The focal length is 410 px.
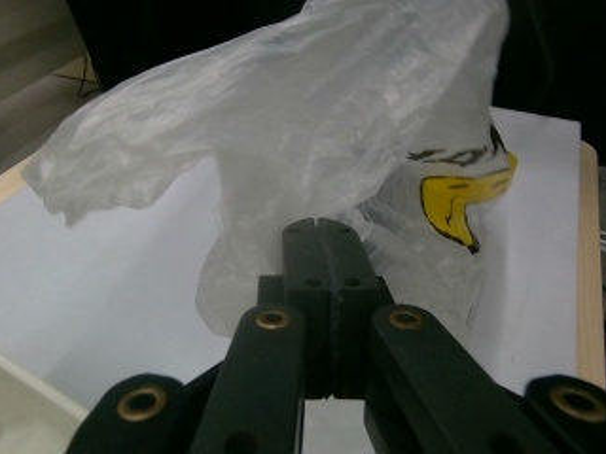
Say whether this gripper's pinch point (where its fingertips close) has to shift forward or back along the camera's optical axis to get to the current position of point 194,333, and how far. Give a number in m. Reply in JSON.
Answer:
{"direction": "forward", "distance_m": 0.178}

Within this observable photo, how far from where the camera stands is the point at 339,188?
13.0cm

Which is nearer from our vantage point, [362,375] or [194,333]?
[362,375]

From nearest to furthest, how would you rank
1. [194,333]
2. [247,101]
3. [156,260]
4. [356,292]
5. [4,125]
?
[356,292] < [247,101] < [194,333] < [156,260] < [4,125]

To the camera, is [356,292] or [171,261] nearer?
[356,292]

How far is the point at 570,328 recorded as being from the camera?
0.301 meters

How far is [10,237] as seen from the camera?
352 mm

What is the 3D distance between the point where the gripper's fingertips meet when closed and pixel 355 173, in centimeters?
3.3

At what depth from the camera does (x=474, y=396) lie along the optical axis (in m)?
0.057

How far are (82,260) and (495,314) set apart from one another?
0.329m

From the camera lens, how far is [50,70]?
153.8 centimetres

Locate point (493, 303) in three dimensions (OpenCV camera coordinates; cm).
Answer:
(14.1, 5.7, 31.4)

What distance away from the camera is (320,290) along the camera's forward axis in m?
0.081

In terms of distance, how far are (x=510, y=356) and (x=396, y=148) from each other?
0.216 metres

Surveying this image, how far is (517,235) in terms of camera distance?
363mm

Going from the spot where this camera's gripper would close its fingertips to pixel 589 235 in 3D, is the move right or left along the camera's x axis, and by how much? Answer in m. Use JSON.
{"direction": "right", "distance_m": 0.245}

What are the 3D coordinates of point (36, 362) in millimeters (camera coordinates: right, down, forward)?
(-185, 94, 272)

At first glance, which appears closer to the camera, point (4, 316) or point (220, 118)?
point (220, 118)

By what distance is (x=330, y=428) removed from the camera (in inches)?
9.73

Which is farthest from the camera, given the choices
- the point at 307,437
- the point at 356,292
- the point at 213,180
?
the point at 213,180

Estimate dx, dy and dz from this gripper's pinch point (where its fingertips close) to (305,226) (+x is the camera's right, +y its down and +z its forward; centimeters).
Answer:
(-0.2, -0.8, 0.5)

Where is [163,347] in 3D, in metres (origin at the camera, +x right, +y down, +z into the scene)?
(-0.098, 0.085, 0.283)

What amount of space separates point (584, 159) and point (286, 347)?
0.497 metres

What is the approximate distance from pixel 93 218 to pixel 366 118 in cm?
31.9

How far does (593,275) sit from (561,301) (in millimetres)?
50

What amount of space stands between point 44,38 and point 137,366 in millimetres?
1695

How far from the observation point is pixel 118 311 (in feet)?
0.992
